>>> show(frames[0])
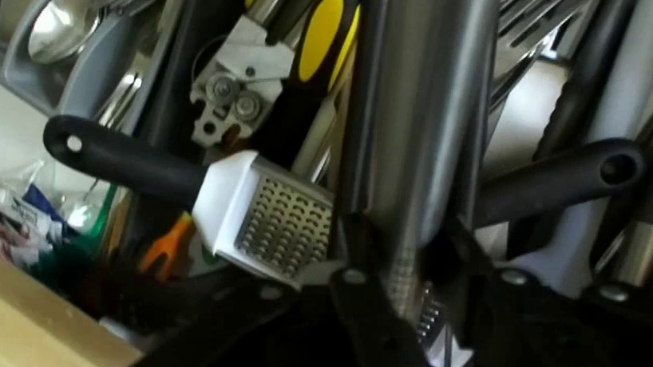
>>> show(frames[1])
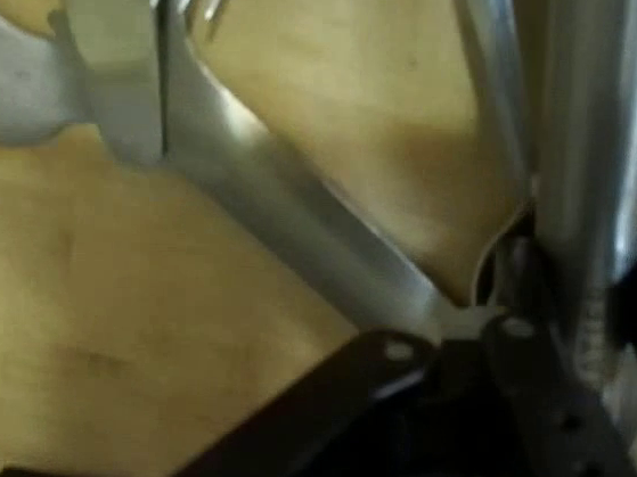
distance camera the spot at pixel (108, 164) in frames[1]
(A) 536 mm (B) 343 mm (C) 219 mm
C
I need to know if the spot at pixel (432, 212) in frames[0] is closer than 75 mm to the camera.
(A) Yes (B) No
B
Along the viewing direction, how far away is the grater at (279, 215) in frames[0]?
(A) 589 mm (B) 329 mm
B
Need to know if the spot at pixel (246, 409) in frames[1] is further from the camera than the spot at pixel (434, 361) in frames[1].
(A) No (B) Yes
B
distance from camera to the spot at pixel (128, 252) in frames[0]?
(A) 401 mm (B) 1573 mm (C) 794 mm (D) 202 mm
A
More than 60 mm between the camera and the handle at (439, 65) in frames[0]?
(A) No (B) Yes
B
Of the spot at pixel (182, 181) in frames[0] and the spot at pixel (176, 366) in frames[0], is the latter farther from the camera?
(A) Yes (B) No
B
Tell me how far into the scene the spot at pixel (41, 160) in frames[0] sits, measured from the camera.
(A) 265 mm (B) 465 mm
B
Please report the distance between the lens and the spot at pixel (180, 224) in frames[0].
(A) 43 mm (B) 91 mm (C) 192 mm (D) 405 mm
D
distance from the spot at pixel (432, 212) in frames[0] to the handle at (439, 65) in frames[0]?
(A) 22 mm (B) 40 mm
B
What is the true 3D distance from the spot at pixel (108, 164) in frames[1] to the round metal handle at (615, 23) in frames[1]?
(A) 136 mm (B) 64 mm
A
